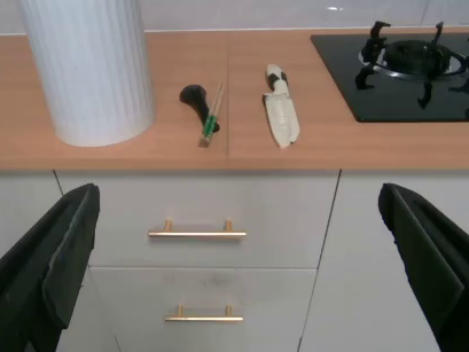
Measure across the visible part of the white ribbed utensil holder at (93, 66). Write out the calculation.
True span ≈ 13.2 cm
Edges: (39, 74), (147, 59)
Apparent span = √((147 - 39)² + (74 - 59)²) = 109 px
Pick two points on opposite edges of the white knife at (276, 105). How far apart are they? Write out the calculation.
True span ≈ 4.5 cm
Edges: (265, 109), (293, 101)
Apparent span = √((293 - 265)² + (109 - 101)²) = 29 px
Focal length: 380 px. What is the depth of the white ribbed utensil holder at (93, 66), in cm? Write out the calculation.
Depth = focal length × true span / apparent span = 380 × 13.2 / 109 = 46.0 cm
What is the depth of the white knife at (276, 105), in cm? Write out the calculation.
Depth = focal length × true span / apparent span = 380 × 4.5 / 29 = 59.0 cm
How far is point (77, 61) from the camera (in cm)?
42.7
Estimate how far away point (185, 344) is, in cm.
83.0
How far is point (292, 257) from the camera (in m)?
0.610
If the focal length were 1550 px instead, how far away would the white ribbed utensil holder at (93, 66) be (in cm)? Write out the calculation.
Depth = focal length × true span / apparent span = 1550 × 13.2 / 109 = 187.7 cm
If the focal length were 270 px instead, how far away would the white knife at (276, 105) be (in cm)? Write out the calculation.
Depth = focal length × true span / apparent span = 270 × 4.5 / 29 = 41.9 cm
